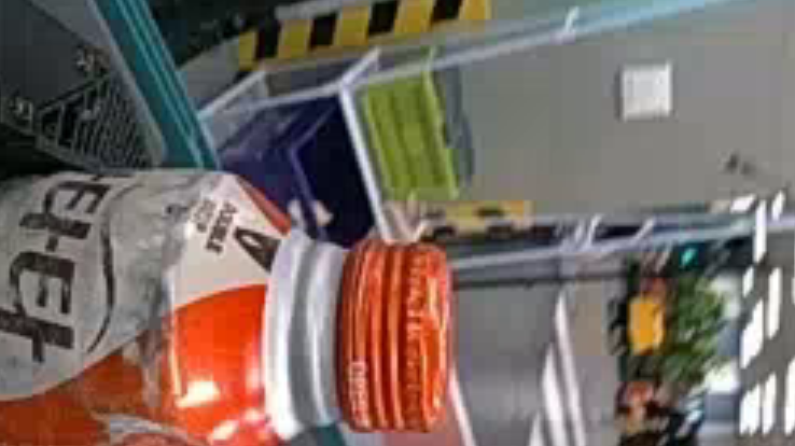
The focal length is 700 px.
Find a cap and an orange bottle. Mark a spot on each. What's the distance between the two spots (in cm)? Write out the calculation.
Cap: pixel (395, 334), depth ≈ 13.2 cm
Orange bottle: pixel (95, 328), depth ≈ 12.7 cm
Offset in the image plane ≈ 5.4 cm
Depth offset = 13.2 − 12.7 = 0.5 cm
Distance = √(offset in the image plane² + depth offset²) = √(5.4² + 0.5²) = 5.4 cm
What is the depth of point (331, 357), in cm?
13.5
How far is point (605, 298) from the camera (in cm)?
554.4
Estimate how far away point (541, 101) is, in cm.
198.1
